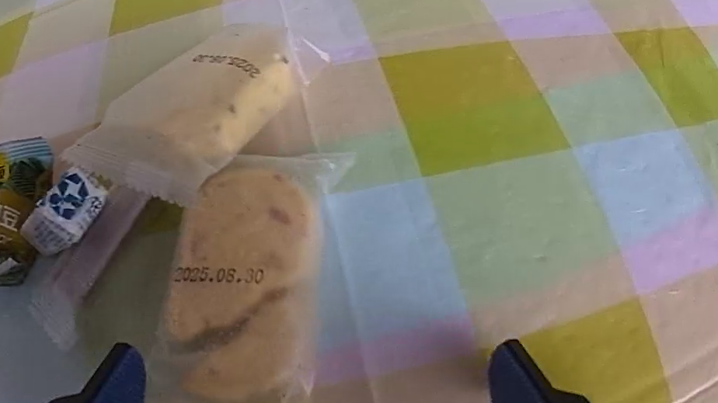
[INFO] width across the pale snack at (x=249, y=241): 4.4 cm
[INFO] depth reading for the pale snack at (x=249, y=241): 12.1 cm
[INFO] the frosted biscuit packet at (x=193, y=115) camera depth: 12.8 cm
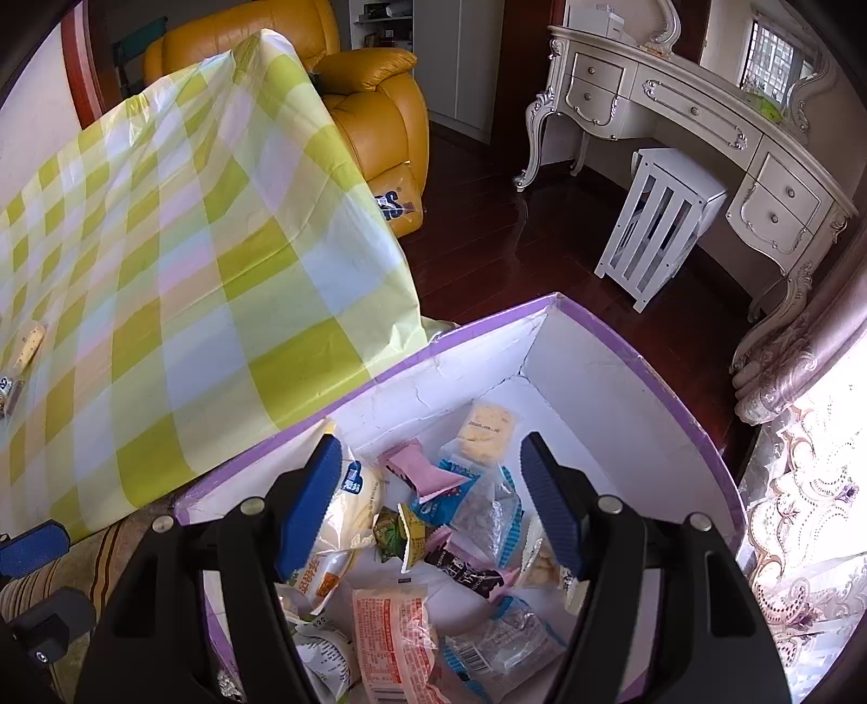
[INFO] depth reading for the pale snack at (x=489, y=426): 26.1 cm
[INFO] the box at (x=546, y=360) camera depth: 27.4 cm
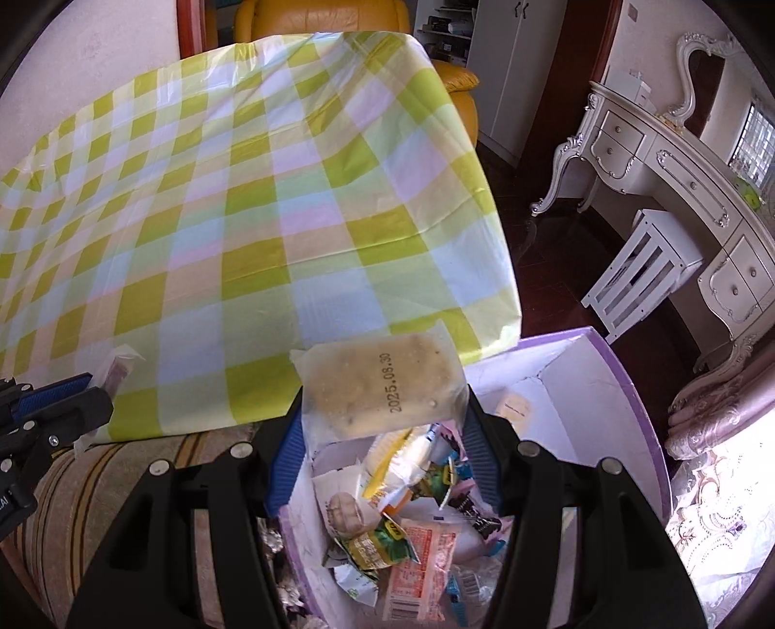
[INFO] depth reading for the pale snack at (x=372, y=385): 10.0 cm
